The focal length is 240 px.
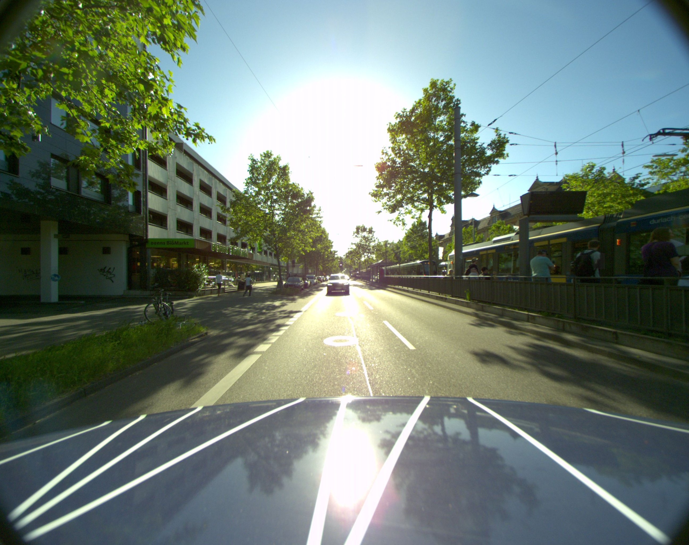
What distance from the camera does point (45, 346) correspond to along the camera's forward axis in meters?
5.72

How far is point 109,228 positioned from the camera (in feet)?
46.7

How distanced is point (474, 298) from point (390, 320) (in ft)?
10.8

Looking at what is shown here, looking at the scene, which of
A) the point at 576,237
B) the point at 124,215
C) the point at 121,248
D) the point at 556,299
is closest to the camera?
the point at 556,299

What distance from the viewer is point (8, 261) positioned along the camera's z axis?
1623 cm

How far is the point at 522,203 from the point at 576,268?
9.29 feet

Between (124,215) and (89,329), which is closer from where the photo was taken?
(89,329)

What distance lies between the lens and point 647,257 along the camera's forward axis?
4.22m

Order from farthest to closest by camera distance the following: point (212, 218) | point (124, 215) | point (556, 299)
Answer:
point (212, 218) → point (124, 215) → point (556, 299)

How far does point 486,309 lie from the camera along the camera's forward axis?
27.2ft

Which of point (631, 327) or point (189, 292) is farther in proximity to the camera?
point (189, 292)

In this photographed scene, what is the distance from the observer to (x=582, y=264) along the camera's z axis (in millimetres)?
5274

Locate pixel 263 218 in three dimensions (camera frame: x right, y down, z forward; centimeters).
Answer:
(-613, -423, 1808)

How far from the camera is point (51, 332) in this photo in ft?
23.2

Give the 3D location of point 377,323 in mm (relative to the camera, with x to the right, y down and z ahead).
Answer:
(1075, 1647, 8239)

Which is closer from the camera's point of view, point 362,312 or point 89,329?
point 89,329

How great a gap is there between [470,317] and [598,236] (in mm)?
5182

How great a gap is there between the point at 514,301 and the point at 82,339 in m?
11.9

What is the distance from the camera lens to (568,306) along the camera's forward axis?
536 cm

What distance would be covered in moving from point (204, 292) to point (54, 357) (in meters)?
14.0

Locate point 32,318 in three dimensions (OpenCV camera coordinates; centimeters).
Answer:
(-1161, 161, 897)

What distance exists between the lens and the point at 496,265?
531 inches

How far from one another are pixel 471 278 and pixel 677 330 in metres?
6.03
